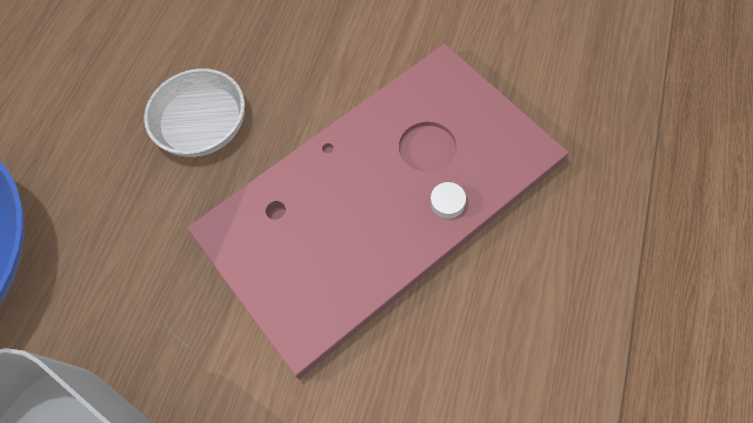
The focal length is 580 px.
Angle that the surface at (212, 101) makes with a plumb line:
90°
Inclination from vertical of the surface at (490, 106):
90°
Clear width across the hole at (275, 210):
0.012 m
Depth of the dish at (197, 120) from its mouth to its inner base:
0.011 m
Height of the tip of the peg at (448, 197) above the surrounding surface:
0.007 m
